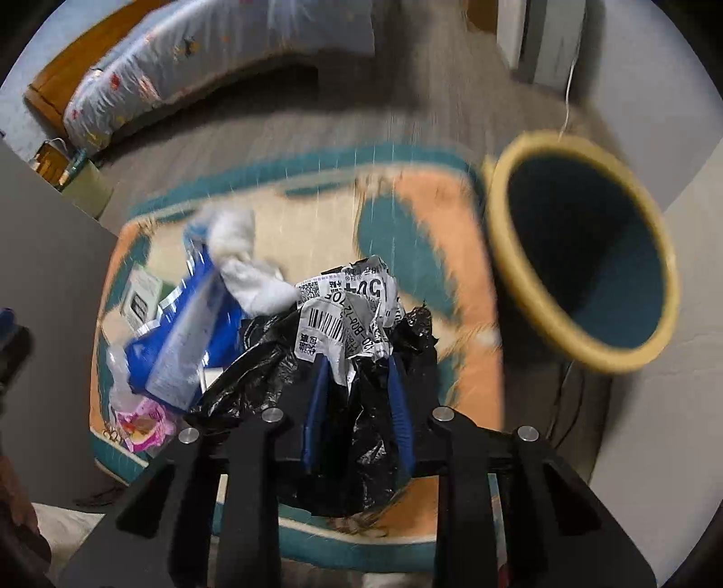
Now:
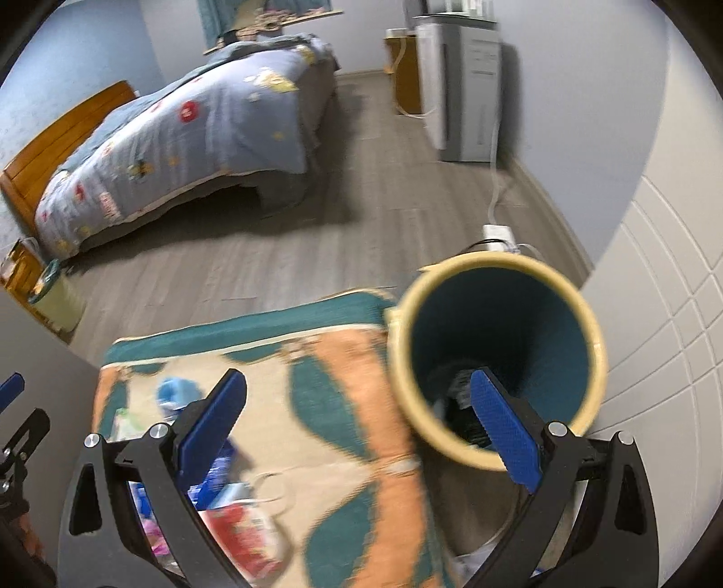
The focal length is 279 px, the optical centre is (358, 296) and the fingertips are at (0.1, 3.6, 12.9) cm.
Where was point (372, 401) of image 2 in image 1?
[460, 256]
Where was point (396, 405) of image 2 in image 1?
[487, 264]
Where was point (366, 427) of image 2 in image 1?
[453, 282]
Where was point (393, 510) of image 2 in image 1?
[475, 395]
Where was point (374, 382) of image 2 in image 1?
[463, 235]
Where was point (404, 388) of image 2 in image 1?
[506, 242]
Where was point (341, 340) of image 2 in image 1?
[428, 180]
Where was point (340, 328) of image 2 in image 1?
[427, 167]
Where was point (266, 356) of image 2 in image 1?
[334, 191]
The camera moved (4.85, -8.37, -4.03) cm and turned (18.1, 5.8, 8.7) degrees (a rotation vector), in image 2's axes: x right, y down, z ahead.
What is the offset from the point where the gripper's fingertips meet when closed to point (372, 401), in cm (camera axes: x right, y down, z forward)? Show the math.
In image 1: (460, 256)
Lens distortion: too large to triangulate
Depth: about 27.0 cm
Right of the camera: about 1.5 cm
Down from the camera: about 10.7 cm
Offset = (right, down, depth) - fingertips = (1.5, 10.7, 27.0) - (0.1, 3.6, 12.9) = (1.4, 7.1, 14.1) cm
Between the fingers? no
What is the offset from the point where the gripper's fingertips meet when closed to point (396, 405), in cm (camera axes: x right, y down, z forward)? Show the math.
In image 1: (487, 264)
Lens distortion: too large to triangulate
Depth: about 27.0 cm
Right of the camera: about 3.9 cm
Down from the camera: about 11.2 cm
Offset = (right, down, depth) - fingertips = (3.9, 11.2, 27.0) - (0.1, 3.6, 12.9) = (3.8, 7.6, 14.1) cm
Between the fingers? no
